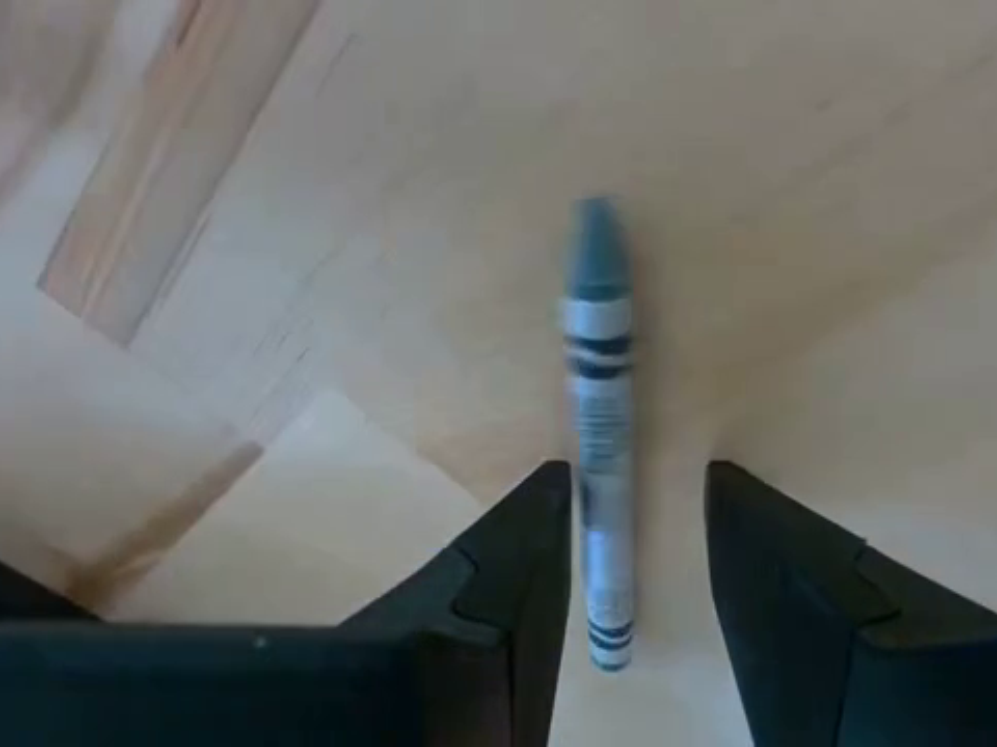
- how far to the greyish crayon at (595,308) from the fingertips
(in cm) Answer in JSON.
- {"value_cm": 3.5}
